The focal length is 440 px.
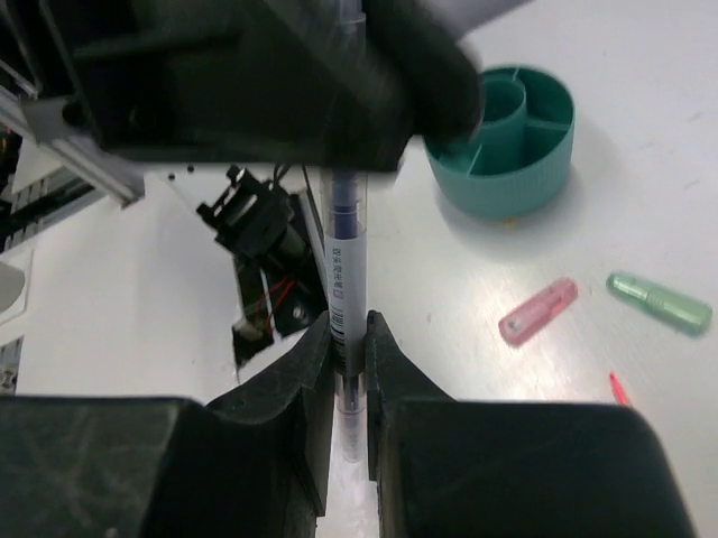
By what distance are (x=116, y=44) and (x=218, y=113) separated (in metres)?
0.029

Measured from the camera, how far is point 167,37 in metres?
0.090

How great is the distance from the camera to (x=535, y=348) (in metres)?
0.418

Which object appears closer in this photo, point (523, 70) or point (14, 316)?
point (523, 70)

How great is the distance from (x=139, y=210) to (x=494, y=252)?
1.883 feet

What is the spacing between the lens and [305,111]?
7.4 centimetres

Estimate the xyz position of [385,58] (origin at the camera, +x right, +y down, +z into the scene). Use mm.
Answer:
(3, -38, 80)

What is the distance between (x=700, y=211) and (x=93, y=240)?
2.749 ft

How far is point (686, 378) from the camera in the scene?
36.6cm

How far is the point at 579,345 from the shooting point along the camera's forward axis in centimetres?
40.6

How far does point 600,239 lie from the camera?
443 millimetres

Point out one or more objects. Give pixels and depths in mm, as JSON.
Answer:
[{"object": "pen", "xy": [348, 263], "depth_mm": 103}]

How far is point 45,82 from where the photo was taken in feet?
0.352

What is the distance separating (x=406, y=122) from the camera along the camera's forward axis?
0.073 metres

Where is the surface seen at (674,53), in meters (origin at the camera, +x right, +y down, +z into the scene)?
(0.359, -0.250, 0.511)

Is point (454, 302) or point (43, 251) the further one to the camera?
point (43, 251)

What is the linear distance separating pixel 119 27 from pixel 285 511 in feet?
0.342

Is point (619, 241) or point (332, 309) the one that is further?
point (619, 241)
